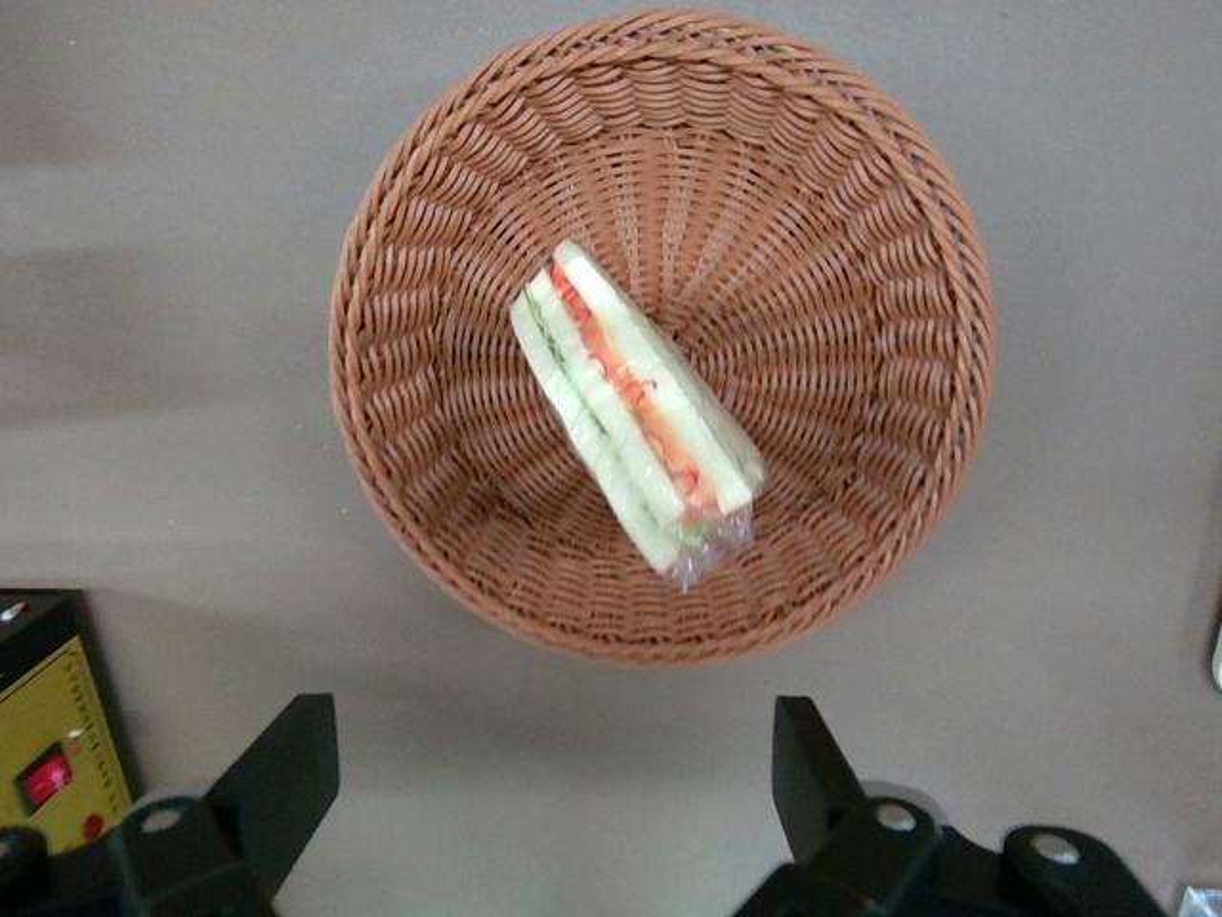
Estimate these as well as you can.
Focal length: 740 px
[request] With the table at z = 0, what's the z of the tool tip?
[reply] ~24.2 cm
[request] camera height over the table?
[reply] ~37.6 cm
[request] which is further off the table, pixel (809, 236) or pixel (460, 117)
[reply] Pixel (460, 117)
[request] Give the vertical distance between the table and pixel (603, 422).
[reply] ~9.3 cm
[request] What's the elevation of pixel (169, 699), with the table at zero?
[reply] ~0.0 cm
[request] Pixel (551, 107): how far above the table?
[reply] ~3.9 cm
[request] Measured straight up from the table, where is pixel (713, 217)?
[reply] ~1.7 cm
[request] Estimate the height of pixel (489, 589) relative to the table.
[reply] ~5.0 cm
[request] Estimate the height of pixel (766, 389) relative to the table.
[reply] ~1.8 cm
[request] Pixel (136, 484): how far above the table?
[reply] ~0.0 cm
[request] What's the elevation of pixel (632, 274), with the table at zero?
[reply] ~2.0 cm
